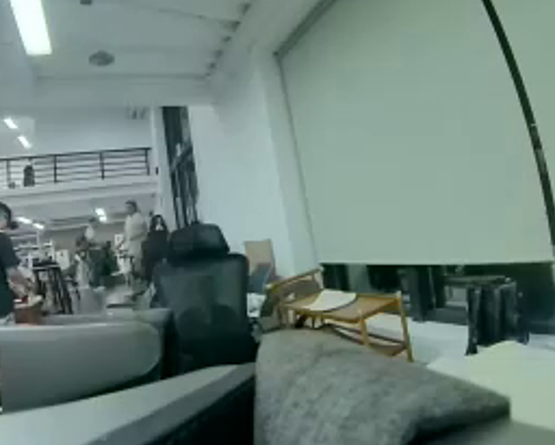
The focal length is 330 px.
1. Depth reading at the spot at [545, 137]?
1.05 meters
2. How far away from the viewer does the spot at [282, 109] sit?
2.57 meters
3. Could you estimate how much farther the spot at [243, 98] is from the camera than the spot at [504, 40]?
1.73 meters
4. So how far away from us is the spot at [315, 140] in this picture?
2.35 meters
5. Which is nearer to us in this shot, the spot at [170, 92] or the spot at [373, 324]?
The spot at [373, 324]
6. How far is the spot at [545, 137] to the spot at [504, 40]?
0.44 meters
